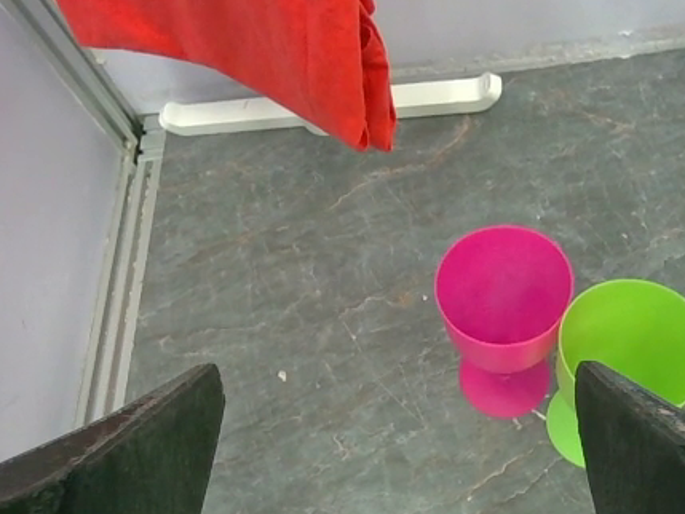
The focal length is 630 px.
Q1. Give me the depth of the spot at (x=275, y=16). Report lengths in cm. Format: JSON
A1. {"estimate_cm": 38.1}

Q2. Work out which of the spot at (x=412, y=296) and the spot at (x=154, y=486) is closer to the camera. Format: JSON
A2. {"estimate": "spot at (x=154, y=486)"}

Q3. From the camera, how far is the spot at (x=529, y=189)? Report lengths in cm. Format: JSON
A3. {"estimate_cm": 59.5}

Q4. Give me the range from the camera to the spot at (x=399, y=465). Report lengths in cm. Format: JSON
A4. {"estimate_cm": 49.1}

